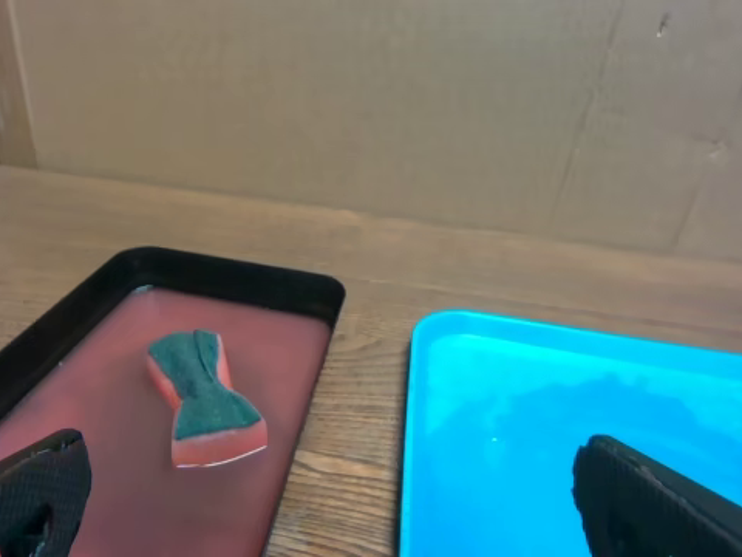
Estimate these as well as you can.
whats the distance to the tray at (523, 386) from the gripper fingers
In centimetres, please. Digits only. Answer: 30.2
How far the fingers are from the sponge, in centimetres? Digits only. Answer: 19.6
